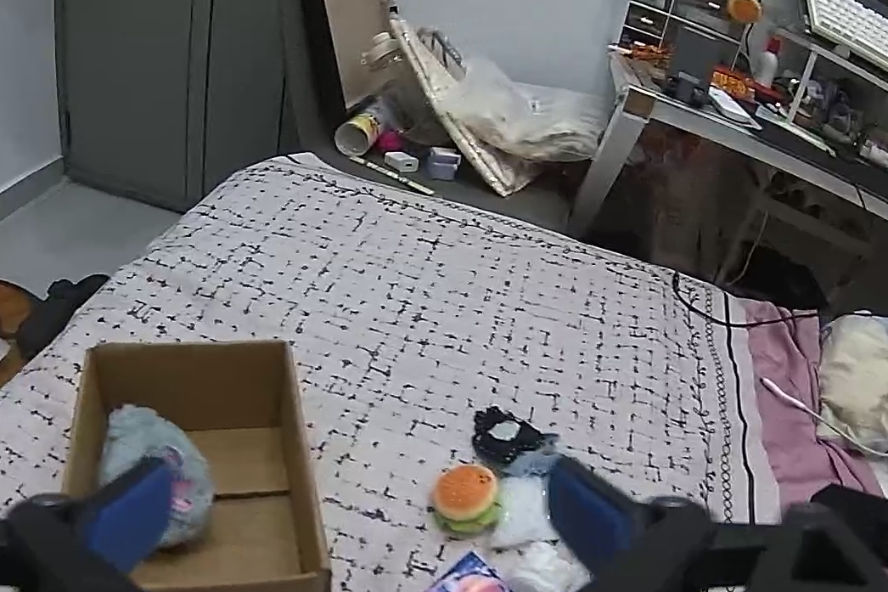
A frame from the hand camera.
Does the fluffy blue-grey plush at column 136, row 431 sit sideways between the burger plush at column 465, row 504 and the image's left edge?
Yes

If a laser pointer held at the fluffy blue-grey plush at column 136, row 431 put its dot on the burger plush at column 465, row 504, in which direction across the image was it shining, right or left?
Right

